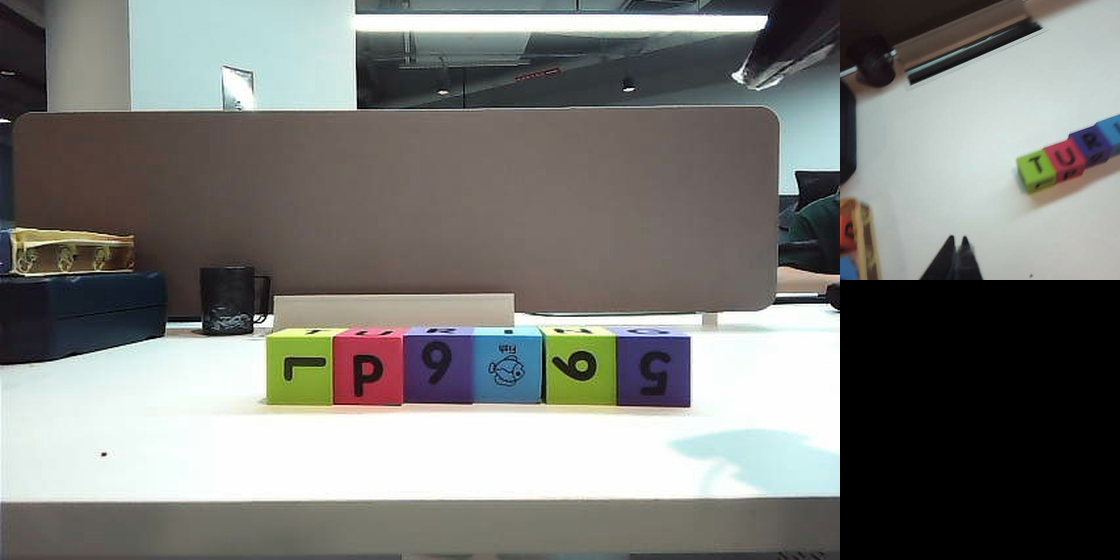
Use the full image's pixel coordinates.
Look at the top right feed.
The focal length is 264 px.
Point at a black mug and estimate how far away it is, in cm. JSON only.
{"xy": [876, 61], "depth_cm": 63.9}
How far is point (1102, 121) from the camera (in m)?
0.455
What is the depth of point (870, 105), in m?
0.655
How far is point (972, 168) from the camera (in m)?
0.508
